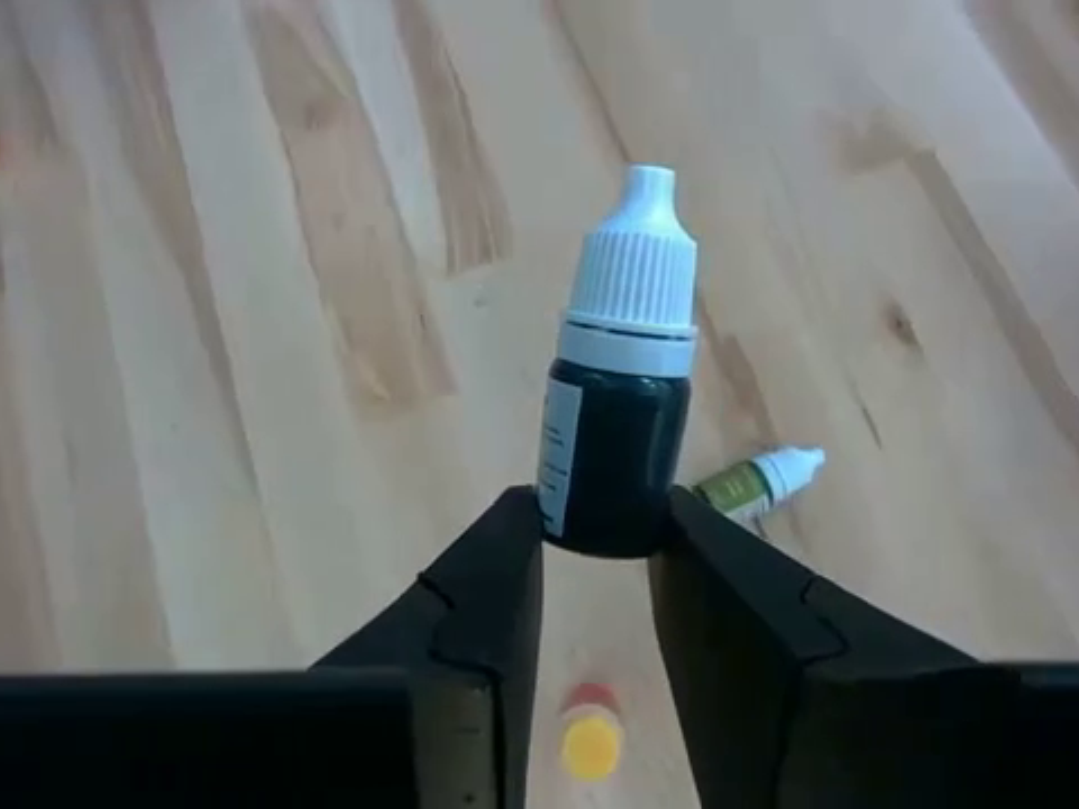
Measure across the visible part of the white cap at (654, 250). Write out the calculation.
Actual span: about 1.4 cm
Opposite edges: (583, 243), (695, 255)
Span in pixels = sqrt((695 - 583)^2 + (255 - 243)^2) = 113 px
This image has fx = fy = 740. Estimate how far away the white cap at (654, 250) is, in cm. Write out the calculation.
Depth = focal length * actual span / span in pixels = 740 * 1.4 / 113 = 9.2 cm
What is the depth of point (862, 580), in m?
0.26
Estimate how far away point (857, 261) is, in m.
0.29
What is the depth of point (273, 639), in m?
0.27
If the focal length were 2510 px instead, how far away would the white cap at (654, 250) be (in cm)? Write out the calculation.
Depth = focal length * actual span / span in pixels = 2510 * 1.4 / 113 = 31.1 cm
